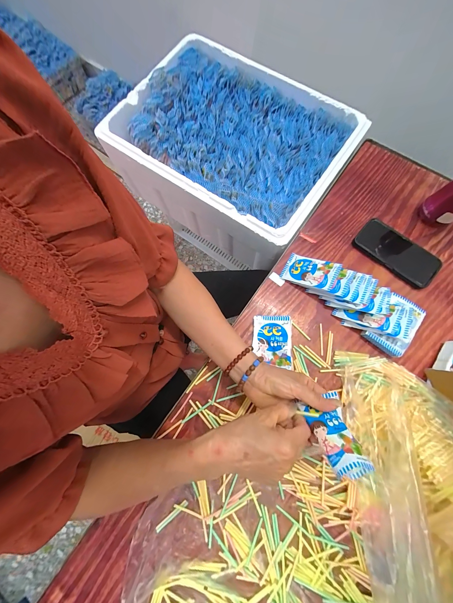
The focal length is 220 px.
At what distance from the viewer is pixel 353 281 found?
41.3cm

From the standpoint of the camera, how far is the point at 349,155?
0.534 meters

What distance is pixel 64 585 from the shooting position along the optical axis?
1.141ft

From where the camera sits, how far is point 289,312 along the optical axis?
45.1 cm

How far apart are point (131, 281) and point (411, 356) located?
0.507 meters

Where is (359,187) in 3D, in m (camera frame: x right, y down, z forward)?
(0.312, -0.268, 0.518)

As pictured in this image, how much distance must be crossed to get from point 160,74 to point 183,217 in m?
0.362

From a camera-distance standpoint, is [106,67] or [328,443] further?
[106,67]

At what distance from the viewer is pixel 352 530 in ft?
1.144

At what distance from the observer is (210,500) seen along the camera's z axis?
1.201ft

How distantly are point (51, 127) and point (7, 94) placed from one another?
0.077 ft

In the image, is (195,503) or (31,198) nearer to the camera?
(31,198)

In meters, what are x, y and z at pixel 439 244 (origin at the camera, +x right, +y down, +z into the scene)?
(0.459, -0.124, 0.473)

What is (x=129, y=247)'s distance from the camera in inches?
8.70

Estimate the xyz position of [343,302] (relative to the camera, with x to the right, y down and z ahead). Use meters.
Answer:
(0.222, 0.003, 0.419)

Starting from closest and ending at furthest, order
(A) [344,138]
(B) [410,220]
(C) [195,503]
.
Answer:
(C) [195,503]
(B) [410,220]
(A) [344,138]

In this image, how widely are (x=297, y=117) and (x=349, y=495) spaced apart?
837mm

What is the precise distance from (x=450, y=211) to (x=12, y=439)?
0.726m

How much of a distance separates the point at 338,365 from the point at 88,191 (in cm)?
45.1

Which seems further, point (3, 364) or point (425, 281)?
point (425, 281)

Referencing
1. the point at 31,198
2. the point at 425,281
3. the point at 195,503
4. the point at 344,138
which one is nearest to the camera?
the point at 31,198

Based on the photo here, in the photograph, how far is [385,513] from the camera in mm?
309

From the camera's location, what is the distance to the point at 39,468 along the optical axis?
8.28 inches
